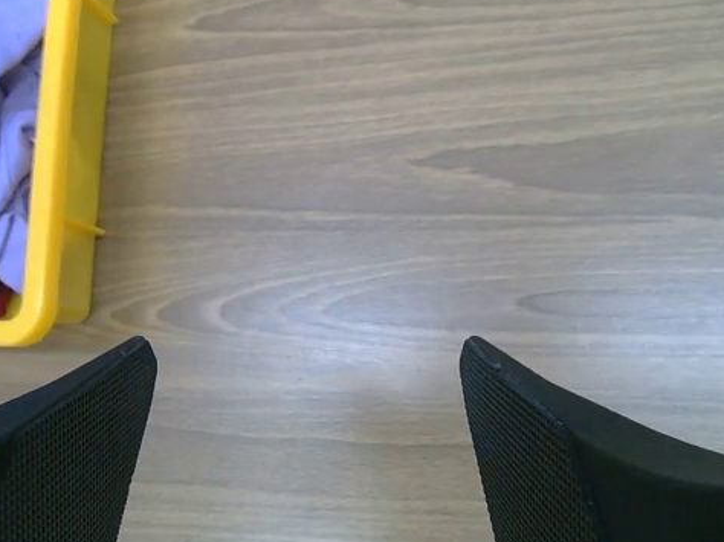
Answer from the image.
Do you think the surface at column 651, row 435 or the surface at column 112, row 269 is closer to the camera?

the surface at column 651, row 435

Checking: how far is the surface at column 254, row 89 from my camera right now?

about 33.3 centimeters

Looking at this photo, what's the depth of the surface at column 378, row 156?

about 31.6 centimeters

What is the depth value of the surface at column 672, row 45?

about 30.4 centimeters

Looking at this photo, what's the depth of the surface at column 393, row 335?

about 30.1 centimeters

